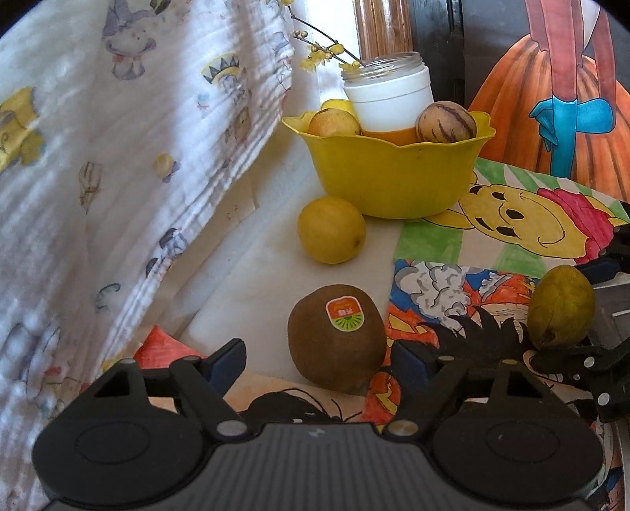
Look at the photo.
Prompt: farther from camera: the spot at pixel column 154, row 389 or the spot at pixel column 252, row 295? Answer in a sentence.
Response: The spot at pixel column 252, row 295 is deeper.

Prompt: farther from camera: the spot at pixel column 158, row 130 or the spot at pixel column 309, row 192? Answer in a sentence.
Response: The spot at pixel column 309, row 192 is deeper.

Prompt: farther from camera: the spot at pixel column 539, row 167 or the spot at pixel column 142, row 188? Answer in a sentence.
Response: The spot at pixel column 539, row 167 is deeper.

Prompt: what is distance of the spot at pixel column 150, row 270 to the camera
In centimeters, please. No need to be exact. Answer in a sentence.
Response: That's 15 cm.

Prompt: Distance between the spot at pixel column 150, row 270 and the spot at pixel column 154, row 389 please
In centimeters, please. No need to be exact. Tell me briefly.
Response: Roughly 9 cm.

